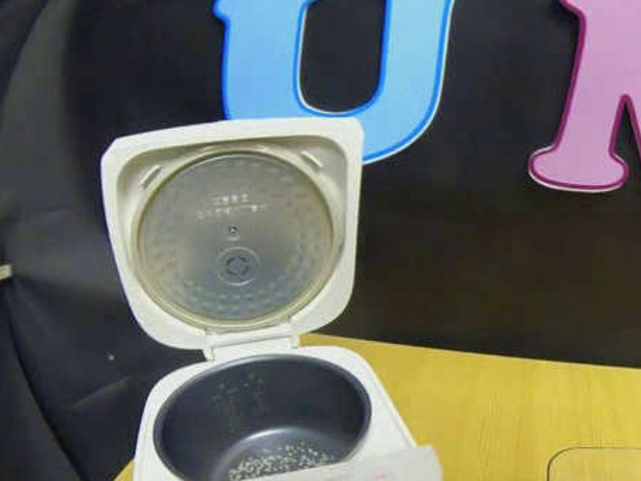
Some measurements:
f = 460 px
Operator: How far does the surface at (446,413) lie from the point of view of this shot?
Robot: ~54.7cm.
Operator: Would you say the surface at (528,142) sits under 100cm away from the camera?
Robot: Yes.
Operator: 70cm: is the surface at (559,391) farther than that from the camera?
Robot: No.
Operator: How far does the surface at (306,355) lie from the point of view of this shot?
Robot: ~46.4cm.
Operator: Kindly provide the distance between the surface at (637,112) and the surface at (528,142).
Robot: ~13.1cm.
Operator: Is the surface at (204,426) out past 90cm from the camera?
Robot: No.
